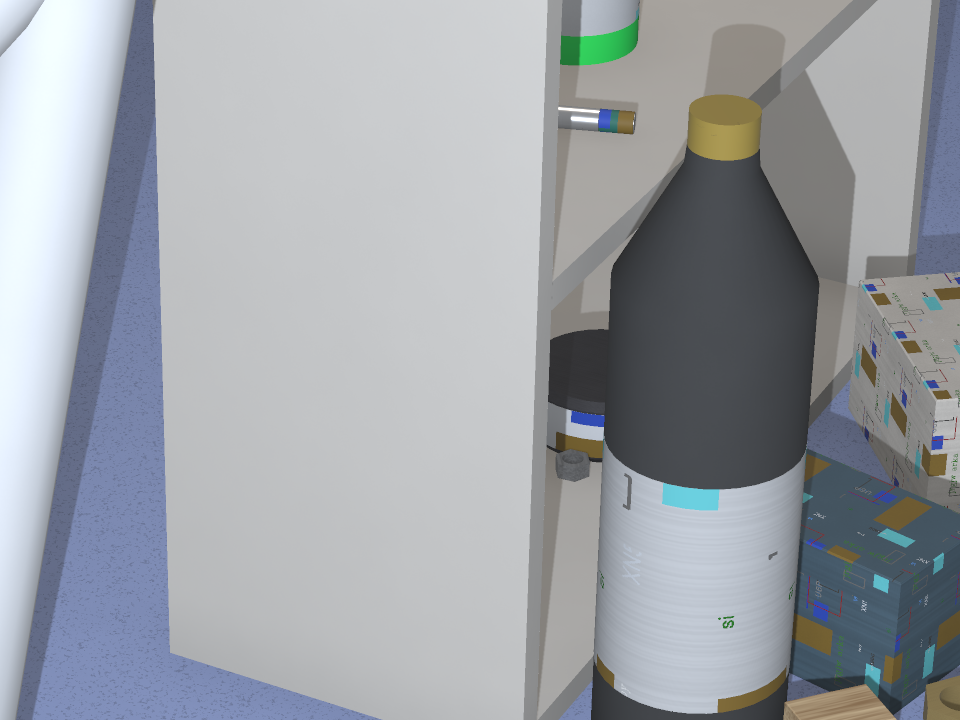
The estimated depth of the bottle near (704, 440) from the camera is 4.8 feet.
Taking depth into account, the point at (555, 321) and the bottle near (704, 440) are 1.4 feet apart.
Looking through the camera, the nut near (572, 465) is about 5.7 feet away.
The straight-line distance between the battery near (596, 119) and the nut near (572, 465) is 0.8 feet.
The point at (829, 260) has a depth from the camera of 6.3 feet.
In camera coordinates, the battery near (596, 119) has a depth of 5.2 feet.
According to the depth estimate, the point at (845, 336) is 6.2 feet from the camera.
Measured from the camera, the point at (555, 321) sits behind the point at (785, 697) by 1.1 feet.
